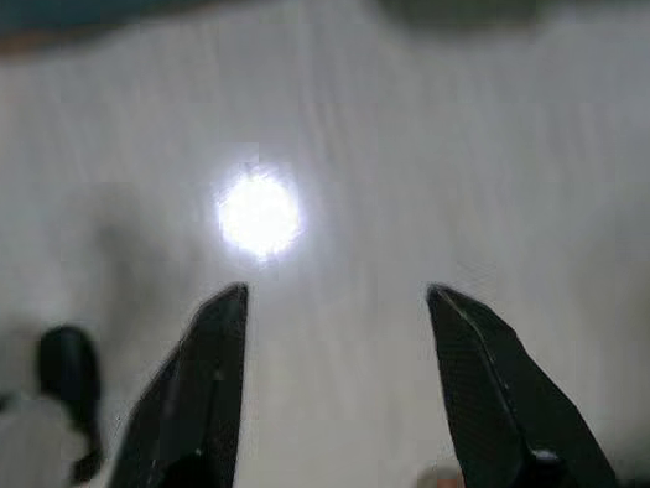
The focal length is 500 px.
Input: whats closer to the camera the spot at 46,304 or the spot at 390,286
A: the spot at 46,304
B: the spot at 390,286
Output: A
Input: From where this photo was taken, how far away is the spot at 58,328?
A: 1193 millimeters
B: 597 millimeters
Output: B
Input: How far away from the viewer does the spot at 261,82 sit?
A: 629 millimeters
B: 449 millimeters
Output: A
Input: For this image, determine the depth of the spot at 216,83.
A: 1757 millimeters
B: 1239 millimeters
C: 874 millimeters
D: 616 millimeters
Output: D
Input: Camera-to-spot at 334,115 range?
A: 656 millimeters
B: 975 millimeters
Output: A
Input: Please determine how far apart the spot at 282,271 and the spot at 58,328 are.
A: 154 millimeters
B: 286 millimeters
Output: B
Input: For this image, determine the depth of the spot at 282,271.
A: 648 millimeters
B: 215 millimeters
C: 373 millimeters
D: 1125 millimeters
Output: A
